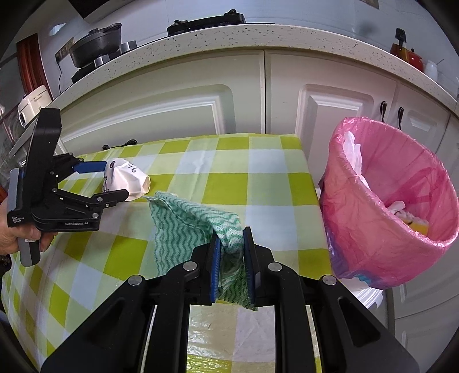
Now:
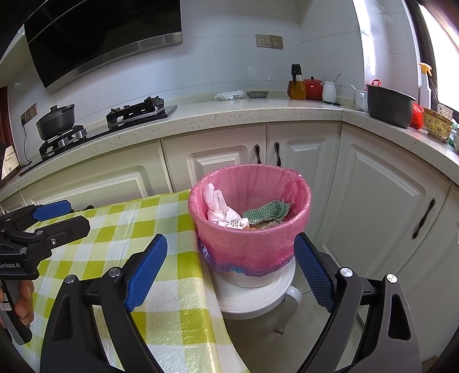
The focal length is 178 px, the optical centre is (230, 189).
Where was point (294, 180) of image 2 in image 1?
[436, 168]
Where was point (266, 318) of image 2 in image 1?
hidden
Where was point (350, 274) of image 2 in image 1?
on the gripper
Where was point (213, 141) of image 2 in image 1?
[339, 77]
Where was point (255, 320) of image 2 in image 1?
hidden
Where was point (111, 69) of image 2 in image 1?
out of view
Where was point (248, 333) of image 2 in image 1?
hidden
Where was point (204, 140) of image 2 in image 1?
[330, 71]
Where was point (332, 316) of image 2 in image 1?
on the gripper
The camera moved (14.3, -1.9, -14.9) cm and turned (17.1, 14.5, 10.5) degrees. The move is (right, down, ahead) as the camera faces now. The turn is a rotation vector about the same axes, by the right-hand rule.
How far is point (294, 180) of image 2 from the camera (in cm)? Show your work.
Same point in image 1: (436, 168)
Lens distortion: too large to triangulate
Estimated depth ≈ 36.9 cm
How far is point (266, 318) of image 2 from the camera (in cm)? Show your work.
Same point in image 1: hidden, so can't triangulate
Estimated depth ≈ 65.5 cm
